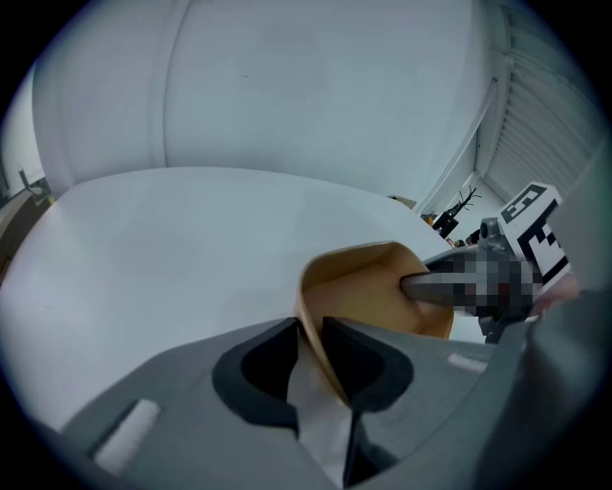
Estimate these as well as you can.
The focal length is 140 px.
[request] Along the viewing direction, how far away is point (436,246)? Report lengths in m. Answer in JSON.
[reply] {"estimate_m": 0.377}
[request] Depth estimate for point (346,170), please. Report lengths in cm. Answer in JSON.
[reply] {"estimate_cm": 50.3}
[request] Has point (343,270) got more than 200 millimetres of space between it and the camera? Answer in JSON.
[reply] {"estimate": false}
